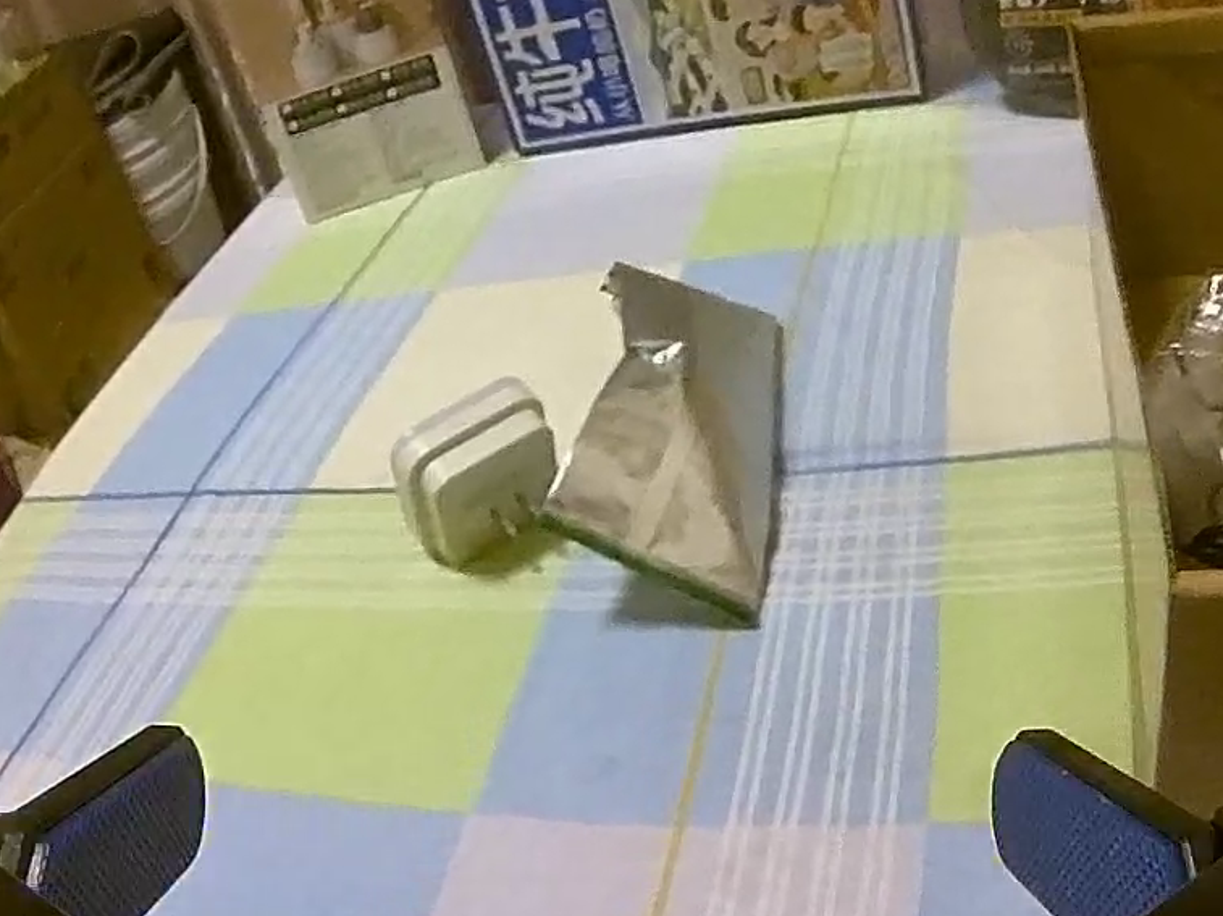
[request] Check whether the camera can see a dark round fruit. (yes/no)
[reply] no
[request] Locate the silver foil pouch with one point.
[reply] 677,456
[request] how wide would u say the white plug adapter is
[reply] My estimate is 64 millimeters.
